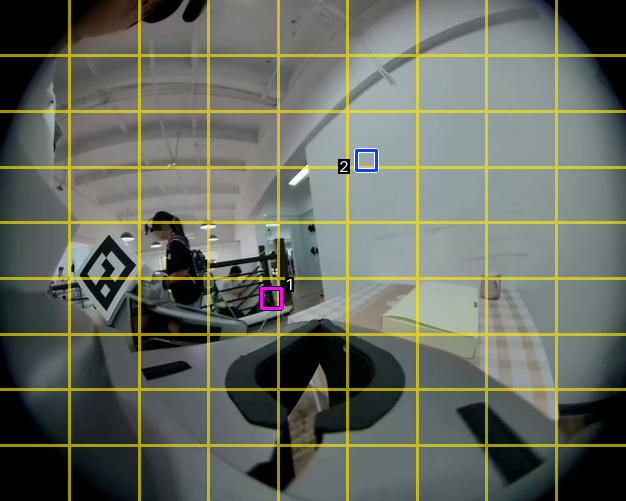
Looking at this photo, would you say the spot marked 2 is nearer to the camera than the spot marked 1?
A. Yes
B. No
A. Yes

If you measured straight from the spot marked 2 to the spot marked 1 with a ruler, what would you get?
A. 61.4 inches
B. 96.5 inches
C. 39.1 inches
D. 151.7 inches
B. 96.5 inches

